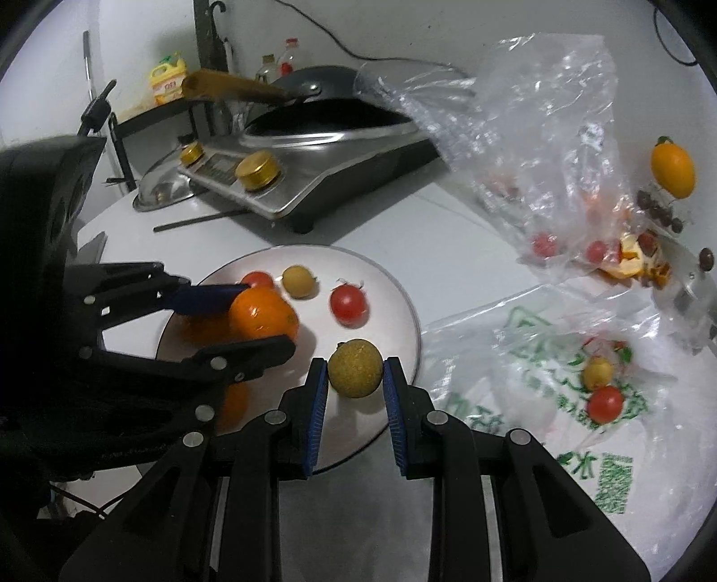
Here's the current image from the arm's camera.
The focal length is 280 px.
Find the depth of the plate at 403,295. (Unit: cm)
around 17.8 centimeters
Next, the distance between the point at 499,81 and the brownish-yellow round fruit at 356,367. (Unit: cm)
around 26.7 centimeters
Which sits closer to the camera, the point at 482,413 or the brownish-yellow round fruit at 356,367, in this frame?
the brownish-yellow round fruit at 356,367
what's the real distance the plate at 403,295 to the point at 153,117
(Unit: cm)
around 100.9 centimeters
